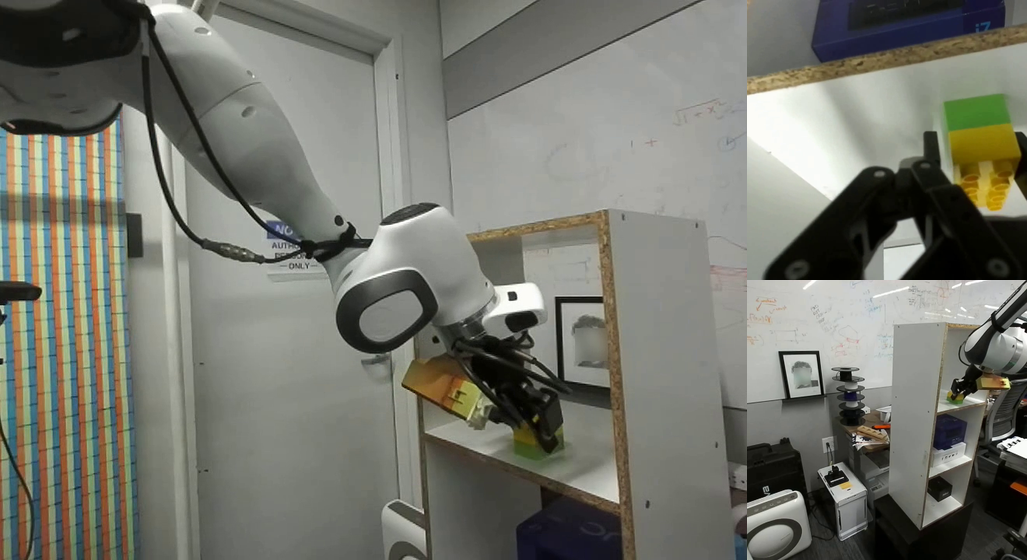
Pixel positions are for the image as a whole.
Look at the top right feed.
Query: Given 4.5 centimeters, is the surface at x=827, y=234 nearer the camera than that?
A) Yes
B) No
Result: B) No
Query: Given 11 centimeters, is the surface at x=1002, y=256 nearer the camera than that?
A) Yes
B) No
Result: A) Yes
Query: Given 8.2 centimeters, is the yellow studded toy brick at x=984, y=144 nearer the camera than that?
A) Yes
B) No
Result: B) No
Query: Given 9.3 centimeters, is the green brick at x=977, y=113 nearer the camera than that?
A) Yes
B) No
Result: B) No
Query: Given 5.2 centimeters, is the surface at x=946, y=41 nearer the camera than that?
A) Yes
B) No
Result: B) No
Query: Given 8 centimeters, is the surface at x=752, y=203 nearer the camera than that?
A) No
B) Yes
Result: A) No
